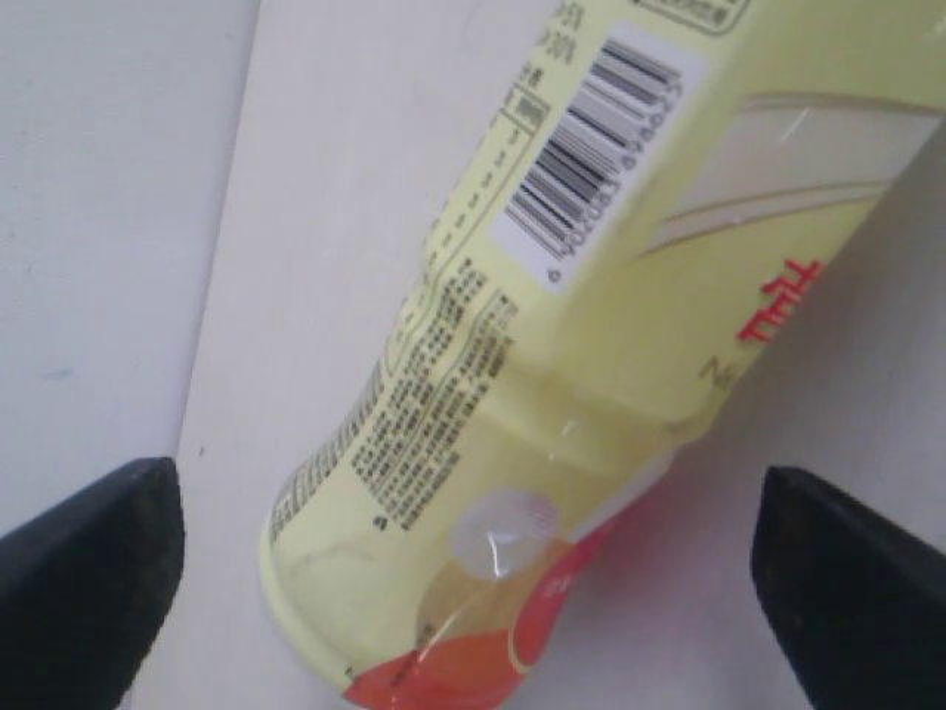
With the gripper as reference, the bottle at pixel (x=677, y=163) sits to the right.
